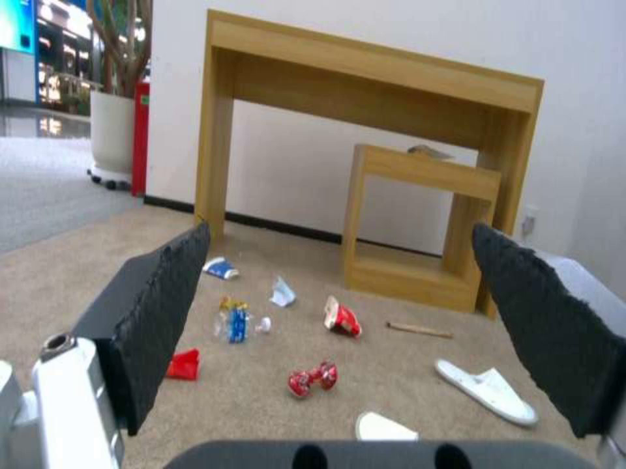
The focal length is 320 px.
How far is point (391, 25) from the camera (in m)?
1.821
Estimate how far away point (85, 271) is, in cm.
108.9
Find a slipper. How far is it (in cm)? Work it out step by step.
Pixel: (488, 388)
Endpoints: (479, 402), (499, 373)
Size in pixels = √((499 - 479)² + (402 - 373)²) = 35 px
Physical size ≈ 9.1 cm
Distance from the camera = focal length × physical size / size in pixels = 320 × 9.1 / 35 = 83.2 cm
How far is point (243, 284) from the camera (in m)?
1.243
